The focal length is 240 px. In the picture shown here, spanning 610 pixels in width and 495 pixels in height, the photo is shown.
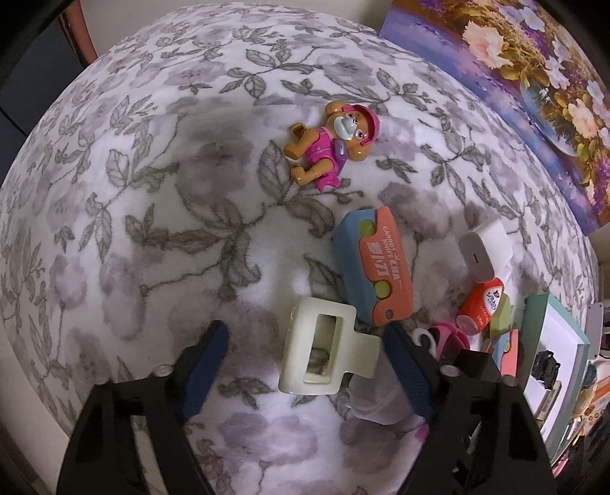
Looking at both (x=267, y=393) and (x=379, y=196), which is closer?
(x=267, y=393)

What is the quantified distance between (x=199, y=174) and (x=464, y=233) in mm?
213

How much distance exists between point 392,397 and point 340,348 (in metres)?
0.04

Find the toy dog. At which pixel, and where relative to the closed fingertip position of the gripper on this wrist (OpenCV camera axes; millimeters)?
(331, 144), offset (18, -110, 7)

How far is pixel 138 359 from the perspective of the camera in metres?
0.12

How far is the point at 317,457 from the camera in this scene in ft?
0.39

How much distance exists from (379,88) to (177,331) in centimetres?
28.0

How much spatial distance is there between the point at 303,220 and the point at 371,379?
0.340 feet

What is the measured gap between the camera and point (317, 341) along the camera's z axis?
0.14m

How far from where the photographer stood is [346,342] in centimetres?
11.5

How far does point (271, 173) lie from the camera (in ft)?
0.50

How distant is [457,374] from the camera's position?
0.217 ft

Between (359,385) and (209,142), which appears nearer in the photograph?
(359,385)

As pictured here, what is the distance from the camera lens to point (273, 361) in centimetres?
13.1

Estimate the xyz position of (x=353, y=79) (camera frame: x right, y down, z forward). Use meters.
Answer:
(0.052, -0.189, 0.185)

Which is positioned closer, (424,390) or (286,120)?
(424,390)

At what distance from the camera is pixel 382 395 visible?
0.10m

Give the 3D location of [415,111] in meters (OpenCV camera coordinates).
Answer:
(0.114, -0.154, 0.184)

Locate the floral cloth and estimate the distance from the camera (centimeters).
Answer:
[160, 236], 13.6 centimeters
